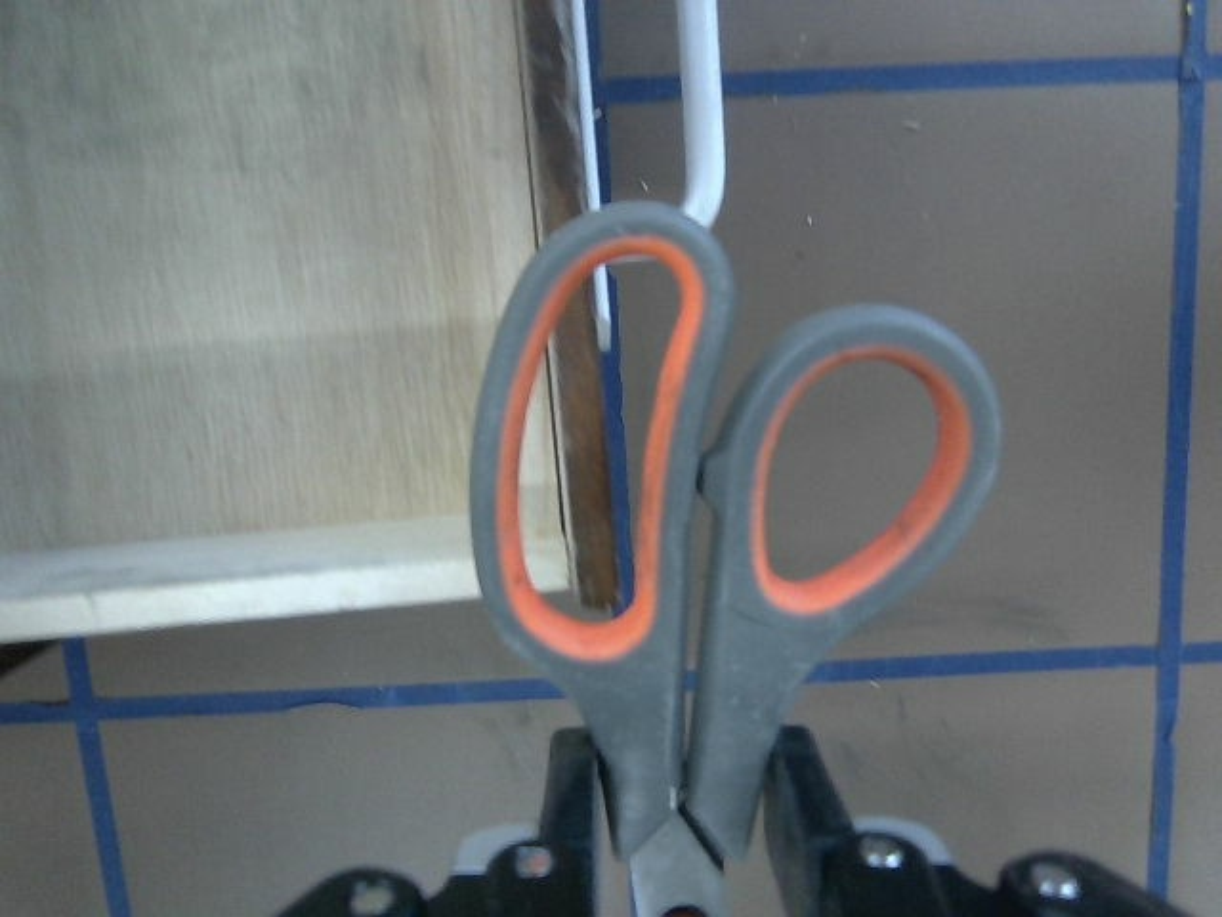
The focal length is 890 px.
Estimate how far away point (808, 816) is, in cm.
12.7
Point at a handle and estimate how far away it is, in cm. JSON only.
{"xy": [617, 667], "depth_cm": 14.3}
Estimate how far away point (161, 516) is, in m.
0.244
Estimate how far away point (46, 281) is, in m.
0.232
